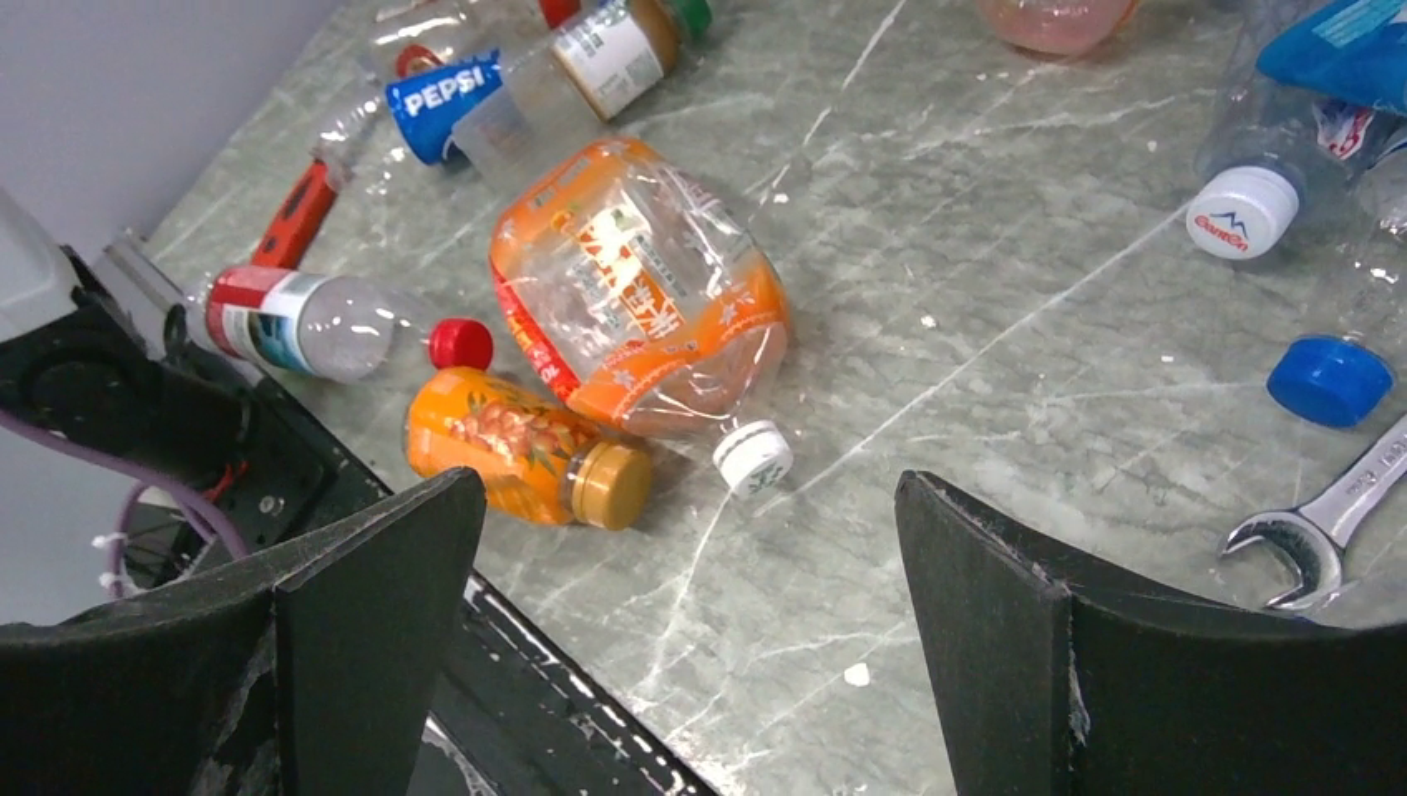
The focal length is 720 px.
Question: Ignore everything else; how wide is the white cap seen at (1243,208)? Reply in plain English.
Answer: The white cap seen at (1243,208) has a width of 32 mm.

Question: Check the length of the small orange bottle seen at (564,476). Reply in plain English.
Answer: Lengthwise, the small orange bottle seen at (564,476) comes in at around 120 mm.

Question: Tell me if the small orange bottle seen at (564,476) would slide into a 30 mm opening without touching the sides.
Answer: No.

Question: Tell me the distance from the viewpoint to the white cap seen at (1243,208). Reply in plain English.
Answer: From the lens, the white cap seen at (1243,208) is about 261 mm away.

